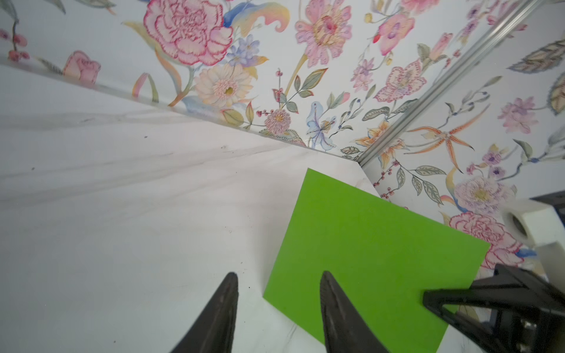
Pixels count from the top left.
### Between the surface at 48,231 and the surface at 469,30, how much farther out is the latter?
35.2 centimetres

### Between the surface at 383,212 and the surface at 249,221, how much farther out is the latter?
14.9 centimetres

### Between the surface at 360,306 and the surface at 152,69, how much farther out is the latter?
19.0 centimetres

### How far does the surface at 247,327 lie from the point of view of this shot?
26.8 centimetres

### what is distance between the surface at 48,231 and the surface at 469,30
99.7 centimetres

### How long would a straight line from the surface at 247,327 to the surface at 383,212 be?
22.7 centimetres

